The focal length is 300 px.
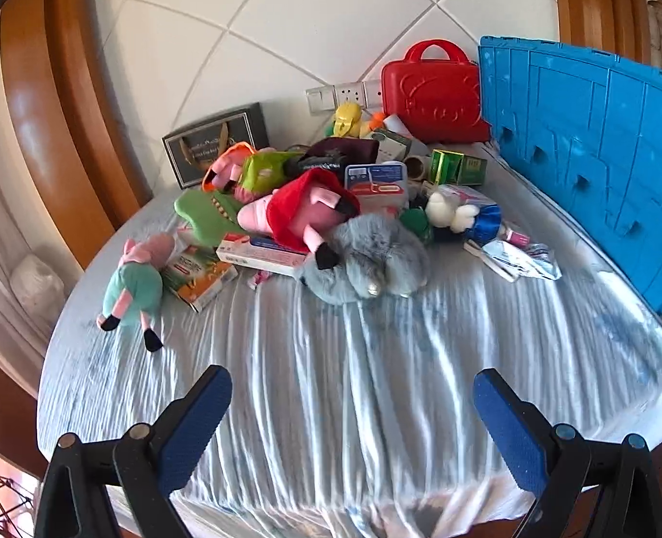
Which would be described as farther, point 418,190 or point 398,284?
point 418,190

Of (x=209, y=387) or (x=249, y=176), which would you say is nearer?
(x=209, y=387)

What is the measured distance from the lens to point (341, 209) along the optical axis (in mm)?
328

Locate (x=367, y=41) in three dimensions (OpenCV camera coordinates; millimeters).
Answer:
(91, -656, 663)

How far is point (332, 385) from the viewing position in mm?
269

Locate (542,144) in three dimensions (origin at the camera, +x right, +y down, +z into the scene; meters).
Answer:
(0.324, -0.201, 0.346)

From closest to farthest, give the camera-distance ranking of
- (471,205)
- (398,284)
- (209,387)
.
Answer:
(209,387) < (398,284) < (471,205)

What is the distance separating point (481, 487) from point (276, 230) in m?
0.335

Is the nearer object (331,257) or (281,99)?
(331,257)

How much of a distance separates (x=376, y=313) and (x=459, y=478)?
0.641ft

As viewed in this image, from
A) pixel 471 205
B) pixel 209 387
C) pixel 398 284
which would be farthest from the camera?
pixel 471 205

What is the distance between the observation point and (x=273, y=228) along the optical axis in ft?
1.108

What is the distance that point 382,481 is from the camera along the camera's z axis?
19.2 cm

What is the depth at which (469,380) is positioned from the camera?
24.3 cm

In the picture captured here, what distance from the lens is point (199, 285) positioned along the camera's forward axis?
399 millimetres

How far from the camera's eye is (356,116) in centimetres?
53.2

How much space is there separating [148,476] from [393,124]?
0.743m

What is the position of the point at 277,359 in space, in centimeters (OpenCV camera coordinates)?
(-5.7, 9.5, 30.3)

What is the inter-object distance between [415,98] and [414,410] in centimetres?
70.6

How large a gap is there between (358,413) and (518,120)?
50.9 centimetres

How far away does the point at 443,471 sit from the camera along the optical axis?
18.7 centimetres

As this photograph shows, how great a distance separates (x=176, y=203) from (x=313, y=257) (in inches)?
11.80

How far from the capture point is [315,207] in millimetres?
333
